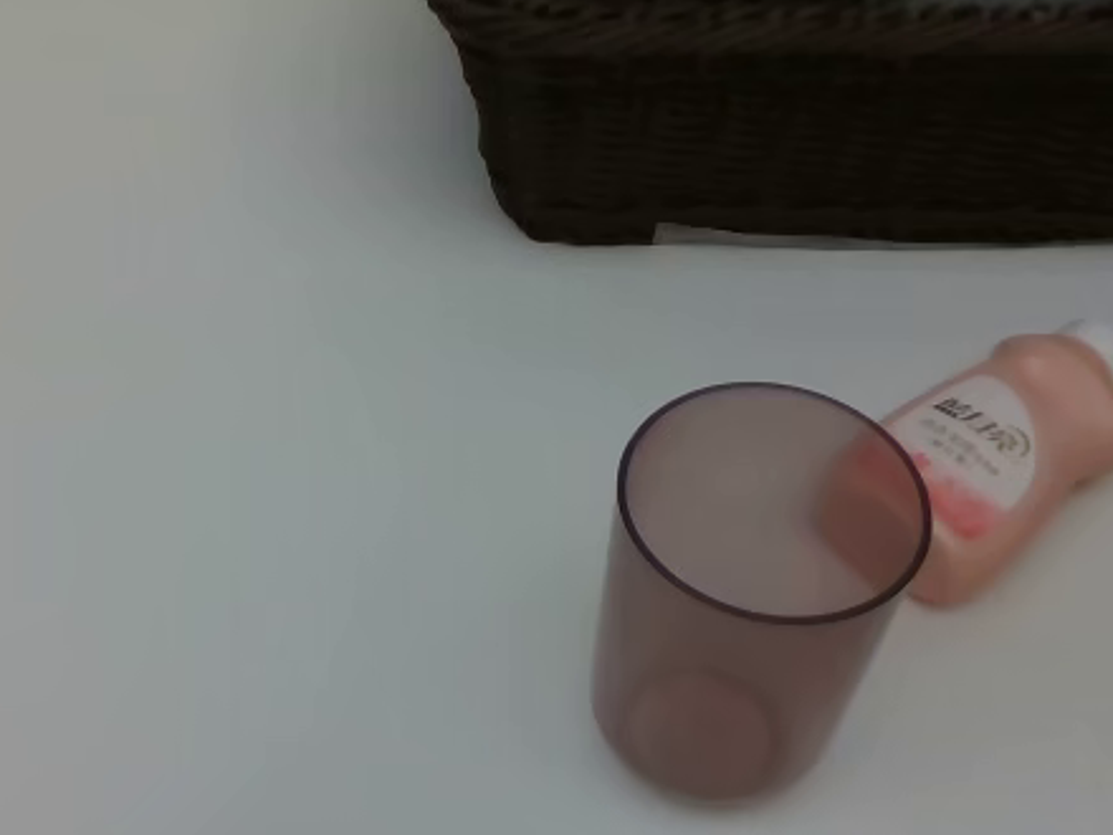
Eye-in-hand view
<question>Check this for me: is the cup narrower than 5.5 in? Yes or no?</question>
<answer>Yes.</answer>
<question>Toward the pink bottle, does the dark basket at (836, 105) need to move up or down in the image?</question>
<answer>Down.</answer>
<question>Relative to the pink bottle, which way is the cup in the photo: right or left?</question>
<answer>Left.</answer>
